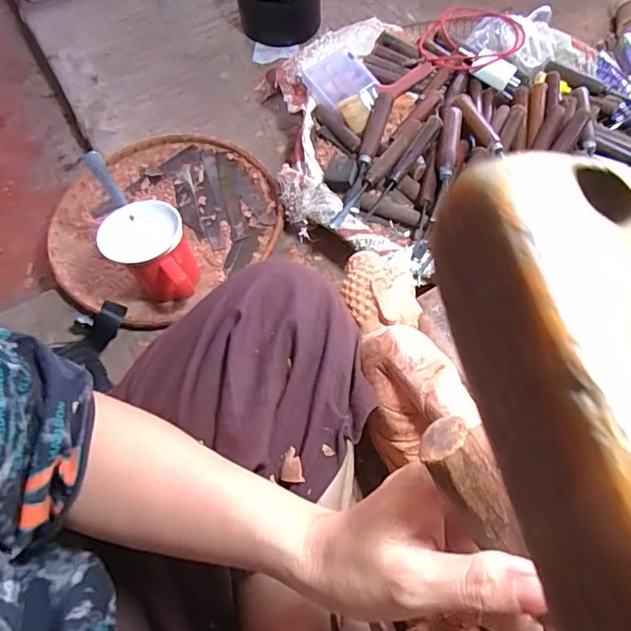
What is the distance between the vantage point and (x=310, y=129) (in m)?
0.661

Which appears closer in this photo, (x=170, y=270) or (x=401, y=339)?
(x=401, y=339)

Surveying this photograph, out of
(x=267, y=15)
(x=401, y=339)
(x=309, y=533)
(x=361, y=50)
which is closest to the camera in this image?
(x=309, y=533)

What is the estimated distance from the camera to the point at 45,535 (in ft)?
1.063

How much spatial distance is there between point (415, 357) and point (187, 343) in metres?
0.167

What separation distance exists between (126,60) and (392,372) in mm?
875

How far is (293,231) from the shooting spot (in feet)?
2.129

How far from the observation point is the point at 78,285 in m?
0.654

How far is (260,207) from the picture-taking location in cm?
68.7

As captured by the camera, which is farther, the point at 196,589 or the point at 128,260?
the point at 128,260

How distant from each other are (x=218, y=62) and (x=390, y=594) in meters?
0.913

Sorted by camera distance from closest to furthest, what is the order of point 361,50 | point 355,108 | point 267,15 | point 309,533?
point 309,533 < point 355,108 < point 361,50 < point 267,15

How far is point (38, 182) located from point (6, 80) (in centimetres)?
34.5

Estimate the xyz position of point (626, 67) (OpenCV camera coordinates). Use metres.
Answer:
(0.529, -0.422, 0.732)

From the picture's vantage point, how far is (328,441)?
0.355m

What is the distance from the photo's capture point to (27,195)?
82.6cm

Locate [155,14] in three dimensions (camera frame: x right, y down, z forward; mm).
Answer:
(-326, -625, 997)

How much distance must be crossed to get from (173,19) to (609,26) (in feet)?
2.832

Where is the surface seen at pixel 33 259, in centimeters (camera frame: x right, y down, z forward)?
(-39.5, -8.5, 74.1)

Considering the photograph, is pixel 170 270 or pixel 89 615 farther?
pixel 170 270

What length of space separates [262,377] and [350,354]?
0.070m

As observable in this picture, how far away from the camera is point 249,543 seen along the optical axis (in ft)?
0.847

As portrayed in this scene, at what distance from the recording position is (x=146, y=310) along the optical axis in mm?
634
